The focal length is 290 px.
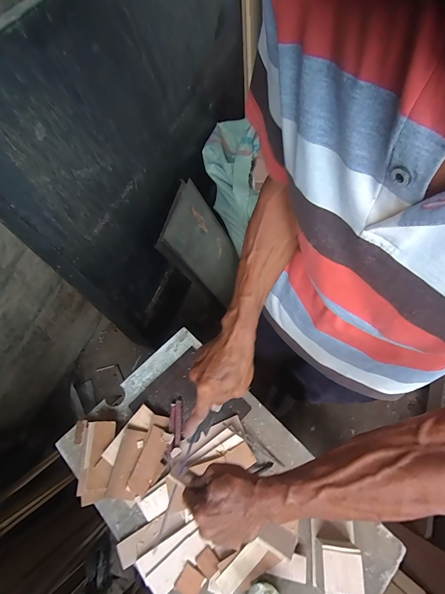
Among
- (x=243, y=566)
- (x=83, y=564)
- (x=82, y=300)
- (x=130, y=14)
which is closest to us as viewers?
(x=243, y=566)

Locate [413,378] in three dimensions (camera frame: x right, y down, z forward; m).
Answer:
(0.266, 0.114, 0.400)

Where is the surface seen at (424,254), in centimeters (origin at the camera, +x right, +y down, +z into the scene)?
(14.0, -2.9, 19.9)

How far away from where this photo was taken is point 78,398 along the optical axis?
1.067 metres

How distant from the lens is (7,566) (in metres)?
0.667

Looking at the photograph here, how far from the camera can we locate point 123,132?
2.152 feet

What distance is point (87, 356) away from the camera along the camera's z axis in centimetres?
119.3

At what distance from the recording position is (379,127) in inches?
6.91

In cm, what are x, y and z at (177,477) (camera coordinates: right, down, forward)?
(-6.4, 25.7, 40.7)

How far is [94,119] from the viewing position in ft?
1.909

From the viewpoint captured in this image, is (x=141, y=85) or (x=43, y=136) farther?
(x=141, y=85)

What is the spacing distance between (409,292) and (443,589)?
98.5 centimetres

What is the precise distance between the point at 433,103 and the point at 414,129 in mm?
13

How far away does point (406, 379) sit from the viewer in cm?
40.3

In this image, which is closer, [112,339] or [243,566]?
[243,566]

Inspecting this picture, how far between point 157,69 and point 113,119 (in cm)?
24.5

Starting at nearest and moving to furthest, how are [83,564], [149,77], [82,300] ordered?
[149,77] < [83,564] < [82,300]

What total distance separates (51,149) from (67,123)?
0.066m

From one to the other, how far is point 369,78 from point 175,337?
576mm

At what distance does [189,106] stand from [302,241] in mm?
788

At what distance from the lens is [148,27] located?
0.674m

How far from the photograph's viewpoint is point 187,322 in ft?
4.192
